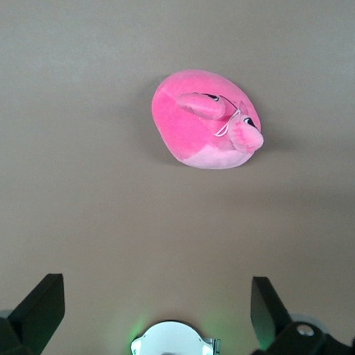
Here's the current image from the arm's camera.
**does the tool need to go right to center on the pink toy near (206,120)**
Yes.

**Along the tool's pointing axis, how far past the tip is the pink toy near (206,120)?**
27.3 centimeters.

